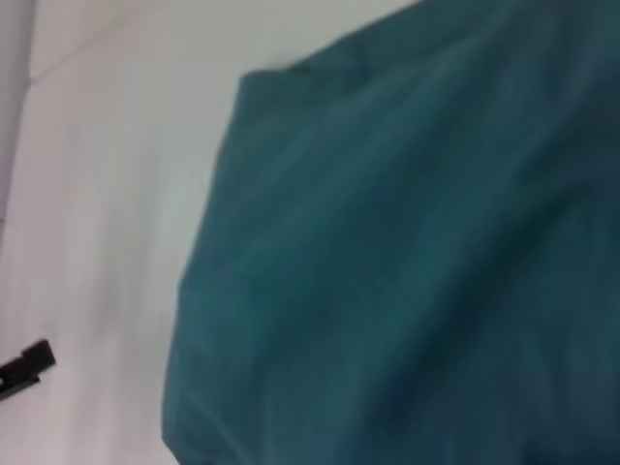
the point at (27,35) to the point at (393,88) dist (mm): 651
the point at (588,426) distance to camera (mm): 204
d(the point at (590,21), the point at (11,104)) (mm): 719
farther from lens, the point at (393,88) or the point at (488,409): point at (393,88)
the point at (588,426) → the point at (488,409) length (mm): 36
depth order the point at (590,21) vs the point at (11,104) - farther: point at (11,104)
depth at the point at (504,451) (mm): 220
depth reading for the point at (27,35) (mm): 761
